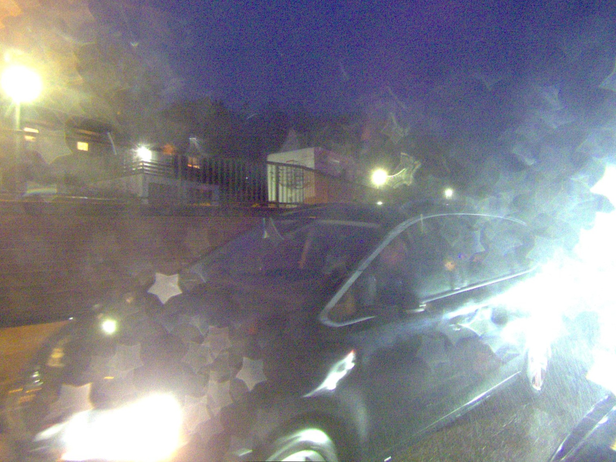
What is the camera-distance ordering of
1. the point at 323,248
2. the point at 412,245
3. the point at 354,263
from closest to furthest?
the point at 412,245 → the point at 354,263 → the point at 323,248

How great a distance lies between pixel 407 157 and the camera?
221 ft

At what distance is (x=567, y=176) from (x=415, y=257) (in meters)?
27.9

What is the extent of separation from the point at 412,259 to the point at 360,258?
485 millimetres

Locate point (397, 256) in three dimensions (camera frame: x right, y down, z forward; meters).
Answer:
(0.68, 0.19, 2.98)

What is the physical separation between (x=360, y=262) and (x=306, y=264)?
0.62 metres

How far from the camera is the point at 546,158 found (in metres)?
30.1

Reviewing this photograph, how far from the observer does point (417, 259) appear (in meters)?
3.06

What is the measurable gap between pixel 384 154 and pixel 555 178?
43620 millimetres

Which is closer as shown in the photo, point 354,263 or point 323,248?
point 354,263

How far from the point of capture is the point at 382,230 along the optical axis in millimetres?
2300

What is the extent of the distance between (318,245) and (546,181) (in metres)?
27.9

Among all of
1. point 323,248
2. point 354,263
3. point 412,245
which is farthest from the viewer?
point 323,248

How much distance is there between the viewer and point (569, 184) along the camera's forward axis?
25638mm

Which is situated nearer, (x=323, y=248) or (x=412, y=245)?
(x=412, y=245)

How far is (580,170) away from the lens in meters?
25.3

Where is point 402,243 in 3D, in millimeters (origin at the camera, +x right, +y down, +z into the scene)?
(716, 92, 2957)

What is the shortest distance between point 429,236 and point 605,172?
225 feet

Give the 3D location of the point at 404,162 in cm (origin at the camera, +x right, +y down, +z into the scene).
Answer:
(1699, -1163, 6840)

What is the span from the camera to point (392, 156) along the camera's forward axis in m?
66.5

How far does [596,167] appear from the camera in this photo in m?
24.9

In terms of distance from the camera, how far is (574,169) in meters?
25.5
